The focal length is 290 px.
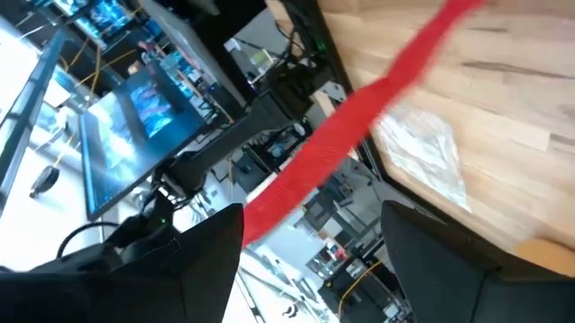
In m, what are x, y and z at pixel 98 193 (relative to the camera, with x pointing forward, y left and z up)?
(0.841, 0.558, -0.085)

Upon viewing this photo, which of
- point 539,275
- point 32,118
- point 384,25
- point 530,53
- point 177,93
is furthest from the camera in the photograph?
point 32,118

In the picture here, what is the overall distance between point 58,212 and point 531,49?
3.864 metres

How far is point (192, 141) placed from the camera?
822 millimetres

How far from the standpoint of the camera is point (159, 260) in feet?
0.203

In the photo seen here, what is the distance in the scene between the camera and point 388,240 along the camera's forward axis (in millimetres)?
101

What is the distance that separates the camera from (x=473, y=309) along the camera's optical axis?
2.46 inches

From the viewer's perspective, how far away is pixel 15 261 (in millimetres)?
2293

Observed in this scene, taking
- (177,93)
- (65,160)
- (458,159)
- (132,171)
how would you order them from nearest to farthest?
(458,159)
(132,171)
(177,93)
(65,160)

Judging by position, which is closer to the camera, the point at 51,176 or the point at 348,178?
the point at 51,176

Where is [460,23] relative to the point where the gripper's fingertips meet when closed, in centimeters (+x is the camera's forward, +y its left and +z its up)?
(16.6, -15.3, 15.4)

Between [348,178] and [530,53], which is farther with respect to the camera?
[348,178]

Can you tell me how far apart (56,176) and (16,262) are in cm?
113.8

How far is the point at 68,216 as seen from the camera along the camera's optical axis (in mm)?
3070

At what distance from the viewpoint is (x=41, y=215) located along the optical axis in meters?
2.822

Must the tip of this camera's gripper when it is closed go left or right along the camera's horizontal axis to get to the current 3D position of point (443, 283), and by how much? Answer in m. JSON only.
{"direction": "right", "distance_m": 0.028}

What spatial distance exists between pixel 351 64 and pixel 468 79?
21.0 centimetres

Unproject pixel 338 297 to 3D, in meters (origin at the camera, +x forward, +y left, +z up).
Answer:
(2.570, -0.430, -1.182)

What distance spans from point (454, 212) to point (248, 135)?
0.444 m

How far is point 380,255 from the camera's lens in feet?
9.273

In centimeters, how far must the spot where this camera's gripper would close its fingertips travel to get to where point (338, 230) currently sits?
420.0

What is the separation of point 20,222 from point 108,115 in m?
2.379

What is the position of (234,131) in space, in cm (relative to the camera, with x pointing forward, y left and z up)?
(52.8, 10.1, 6.0)

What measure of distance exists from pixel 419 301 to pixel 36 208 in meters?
3.767

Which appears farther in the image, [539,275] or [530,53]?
[530,53]

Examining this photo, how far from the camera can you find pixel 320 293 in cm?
266.6

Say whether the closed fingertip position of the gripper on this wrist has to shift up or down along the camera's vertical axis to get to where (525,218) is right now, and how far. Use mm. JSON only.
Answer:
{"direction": "down", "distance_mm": 59}
